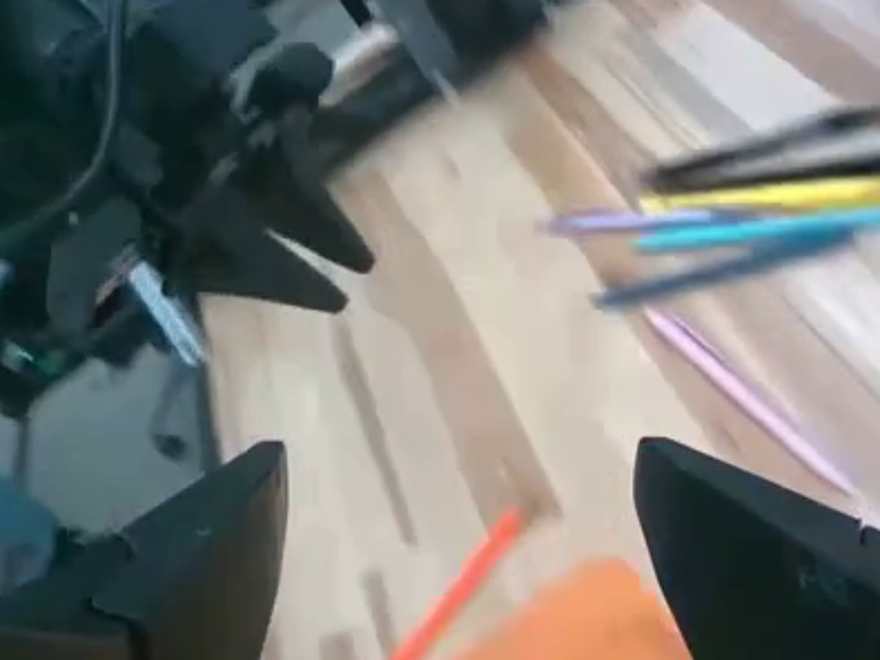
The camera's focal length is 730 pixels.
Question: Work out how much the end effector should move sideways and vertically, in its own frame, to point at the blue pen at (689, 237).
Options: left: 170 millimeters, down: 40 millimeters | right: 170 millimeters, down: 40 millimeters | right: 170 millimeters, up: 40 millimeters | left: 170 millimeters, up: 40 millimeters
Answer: right: 170 millimeters, down: 40 millimeters

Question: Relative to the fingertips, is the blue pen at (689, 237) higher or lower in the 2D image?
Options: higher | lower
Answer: higher

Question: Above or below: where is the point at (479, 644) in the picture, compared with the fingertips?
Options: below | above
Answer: below

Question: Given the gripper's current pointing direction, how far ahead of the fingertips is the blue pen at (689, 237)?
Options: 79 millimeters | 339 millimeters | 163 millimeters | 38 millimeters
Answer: 339 millimeters

